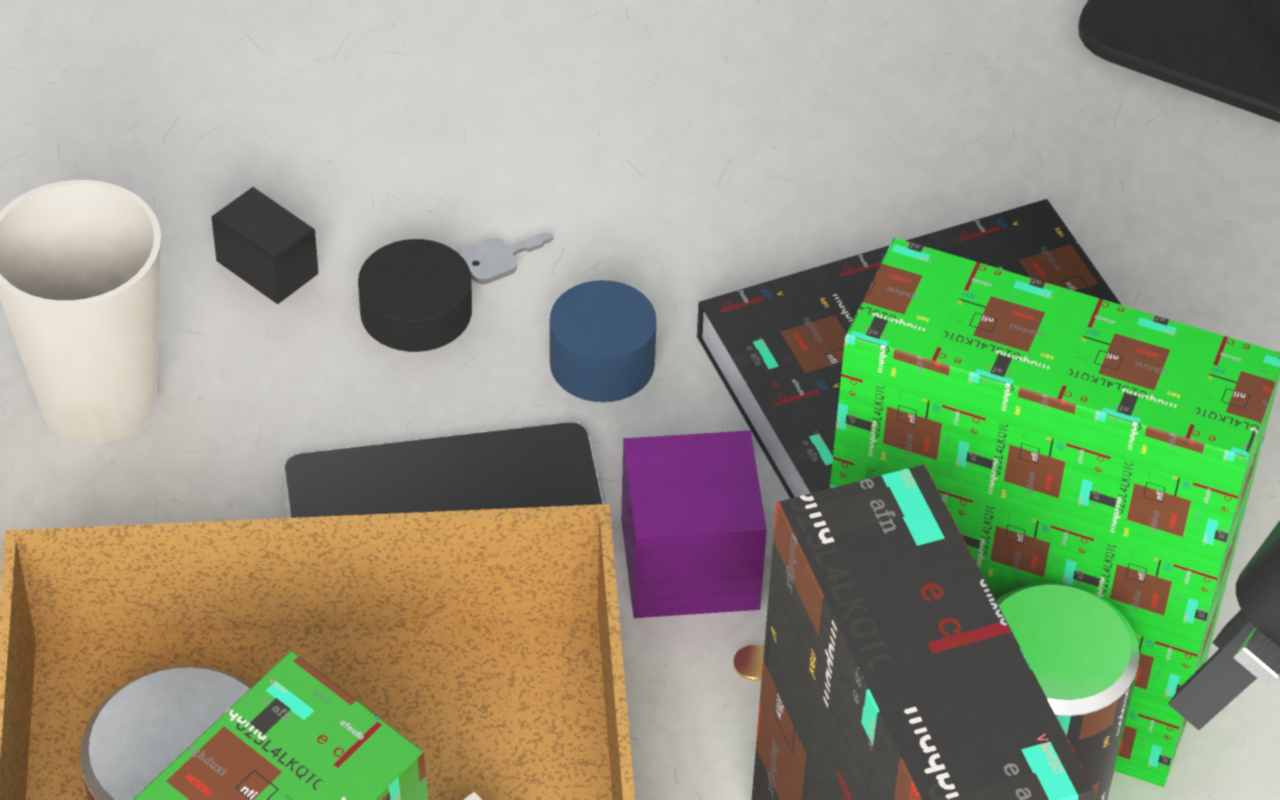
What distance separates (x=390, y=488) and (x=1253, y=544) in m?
0.400

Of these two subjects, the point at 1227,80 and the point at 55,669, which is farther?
the point at 1227,80

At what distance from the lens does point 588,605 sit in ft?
4.705

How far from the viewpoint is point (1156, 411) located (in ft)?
4.049

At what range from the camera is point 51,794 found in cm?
137.0

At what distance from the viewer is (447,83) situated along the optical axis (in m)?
1.670

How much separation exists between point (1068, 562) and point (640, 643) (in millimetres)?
221

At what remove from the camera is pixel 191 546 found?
1.382 metres

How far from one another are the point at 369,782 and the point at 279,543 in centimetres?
15.9

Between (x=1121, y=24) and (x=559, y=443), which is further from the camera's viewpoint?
(x=1121, y=24)

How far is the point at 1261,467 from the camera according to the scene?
4.949 ft

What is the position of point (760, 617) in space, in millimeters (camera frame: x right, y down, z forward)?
(54, 98, 1444)

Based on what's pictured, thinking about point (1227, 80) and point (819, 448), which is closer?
point (819, 448)

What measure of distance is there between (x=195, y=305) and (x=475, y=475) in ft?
0.592

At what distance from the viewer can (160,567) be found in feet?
4.565

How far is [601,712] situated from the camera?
4.606 ft

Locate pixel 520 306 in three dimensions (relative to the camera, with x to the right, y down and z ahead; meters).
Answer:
(-0.059, -0.046, 1.566)
